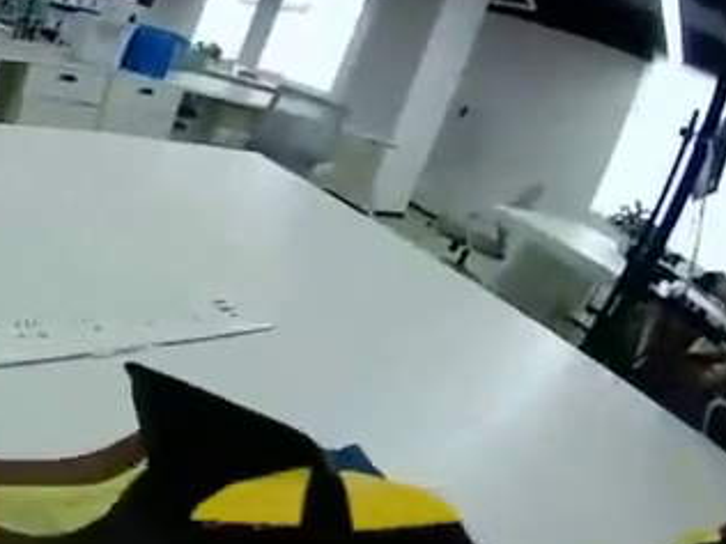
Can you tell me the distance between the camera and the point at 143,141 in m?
0.82

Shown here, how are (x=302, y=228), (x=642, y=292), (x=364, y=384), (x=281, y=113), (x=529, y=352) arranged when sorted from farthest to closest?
(x=281, y=113) > (x=642, y=292) > (x=302, y=228) > (x=529, y=352) > (x=364, y=384)

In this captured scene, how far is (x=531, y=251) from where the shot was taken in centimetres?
235.6

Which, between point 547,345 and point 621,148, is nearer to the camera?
point 547,345

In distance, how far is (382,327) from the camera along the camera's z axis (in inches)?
19.43

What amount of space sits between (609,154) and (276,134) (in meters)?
3.47

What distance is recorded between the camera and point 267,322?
0.41m

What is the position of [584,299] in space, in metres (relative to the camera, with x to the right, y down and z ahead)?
(1.097, 0.135, 2.216)

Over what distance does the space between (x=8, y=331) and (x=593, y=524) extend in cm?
44.4

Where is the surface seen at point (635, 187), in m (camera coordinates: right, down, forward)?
(2.714, -0.826, 4.215)

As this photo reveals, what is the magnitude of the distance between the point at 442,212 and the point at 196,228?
195.89 inches

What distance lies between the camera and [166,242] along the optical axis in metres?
0.47

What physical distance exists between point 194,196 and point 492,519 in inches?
21.74

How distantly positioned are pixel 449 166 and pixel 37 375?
5347 millimetres

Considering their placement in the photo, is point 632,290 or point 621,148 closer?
point 632,290

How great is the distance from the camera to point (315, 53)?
5539 millimetres

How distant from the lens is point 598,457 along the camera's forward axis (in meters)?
0.41

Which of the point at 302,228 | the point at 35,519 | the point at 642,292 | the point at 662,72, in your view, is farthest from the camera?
the point at 662,72

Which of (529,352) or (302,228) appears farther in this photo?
(302,228)

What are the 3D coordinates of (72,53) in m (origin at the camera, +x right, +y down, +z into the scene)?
(-1.386, -1.068, 1.867)

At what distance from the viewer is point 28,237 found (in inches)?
14.32

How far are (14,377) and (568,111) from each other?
5.23 meters

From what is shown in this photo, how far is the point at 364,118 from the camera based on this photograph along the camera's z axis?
14.598 ft
